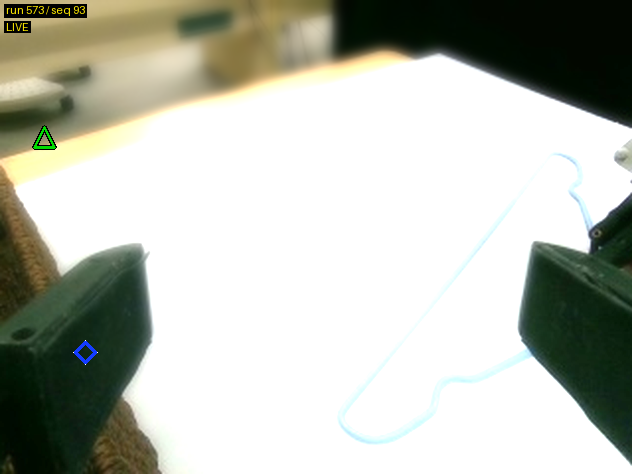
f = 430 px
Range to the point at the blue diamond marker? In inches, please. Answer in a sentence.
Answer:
The distance between the lens and the point at the blue diamond marker is 2.7 inches.
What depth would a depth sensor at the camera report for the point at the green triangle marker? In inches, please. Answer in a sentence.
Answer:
The distance between the camera and the point at the green triangle marker comes out to 57.7 inches.
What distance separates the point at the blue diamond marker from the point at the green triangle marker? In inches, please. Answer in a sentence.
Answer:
The point at the blue diamond marker and the point at the green triangle marker are 67.8 inches apart.
